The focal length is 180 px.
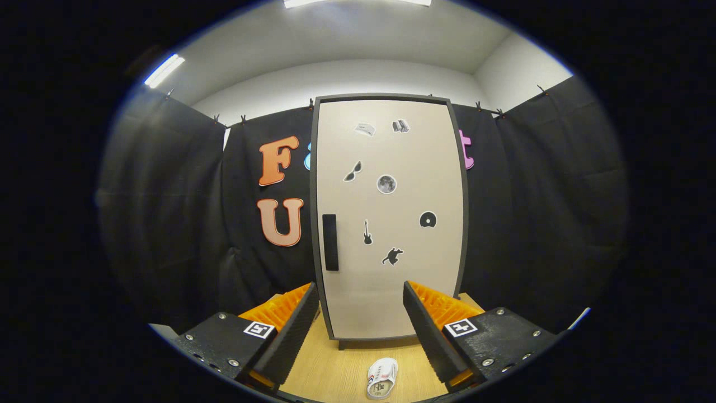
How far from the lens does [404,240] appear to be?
0.40 m

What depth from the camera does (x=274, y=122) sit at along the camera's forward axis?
99.2 cm

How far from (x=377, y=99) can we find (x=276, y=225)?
2.902 ft

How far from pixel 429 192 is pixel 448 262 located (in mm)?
199

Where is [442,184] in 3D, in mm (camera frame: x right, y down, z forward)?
(181, -63, 389)

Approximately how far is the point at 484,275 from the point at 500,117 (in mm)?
1220

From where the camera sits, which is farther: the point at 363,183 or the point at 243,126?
the point at 243,126

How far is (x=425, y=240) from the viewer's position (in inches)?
15.45

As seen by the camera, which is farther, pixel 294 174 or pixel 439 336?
pixel 294 174

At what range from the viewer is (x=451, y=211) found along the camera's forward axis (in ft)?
1.27

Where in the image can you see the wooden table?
(335, 369)

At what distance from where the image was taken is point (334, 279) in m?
0.40

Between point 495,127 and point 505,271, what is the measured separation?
1097mm

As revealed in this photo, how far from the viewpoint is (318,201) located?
402 mm

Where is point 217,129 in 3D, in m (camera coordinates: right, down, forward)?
(-1.078, -0.674, 0.906)

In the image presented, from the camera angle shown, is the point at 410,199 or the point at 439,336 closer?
the point at 439,336

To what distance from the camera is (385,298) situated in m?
0.40

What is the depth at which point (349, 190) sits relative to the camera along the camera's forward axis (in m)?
0.40
